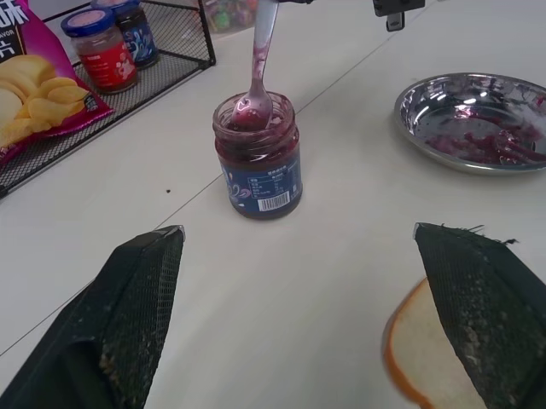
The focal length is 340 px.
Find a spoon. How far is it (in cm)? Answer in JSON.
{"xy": [252, 111], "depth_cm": 21.5}
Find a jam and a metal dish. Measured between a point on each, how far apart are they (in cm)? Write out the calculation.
Jam: at (258, 159), depth: about 21.3 cm
Metal dish: at (446, 114), depth: about 31.2 cm
Offset in the image plane: about 17.9 cm
Depth offset = 31.2 - 21.3 = 9.9 cm
Total distance = sqrt(offset in the image plane^2 + depth offset^2) = sqrt(17.9^2 + 9.9^2) = 20.5 cm
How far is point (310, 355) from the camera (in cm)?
18.7
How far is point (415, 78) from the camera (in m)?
0.375
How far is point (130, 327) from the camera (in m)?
0.065
